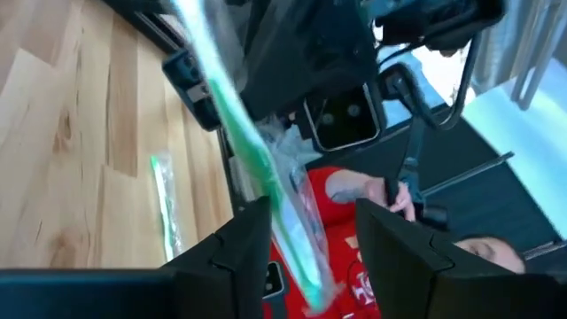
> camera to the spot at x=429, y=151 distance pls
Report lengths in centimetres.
Around 219.2 centimetres
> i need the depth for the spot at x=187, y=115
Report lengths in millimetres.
Around 517 millimetres
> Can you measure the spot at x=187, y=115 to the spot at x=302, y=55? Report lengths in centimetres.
Around 43.4 centimetres
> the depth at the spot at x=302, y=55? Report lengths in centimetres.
Around 12.6 centimetres
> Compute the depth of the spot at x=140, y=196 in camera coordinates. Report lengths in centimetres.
Around 33.1 centimetres
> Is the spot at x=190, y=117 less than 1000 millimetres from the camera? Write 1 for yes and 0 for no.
1
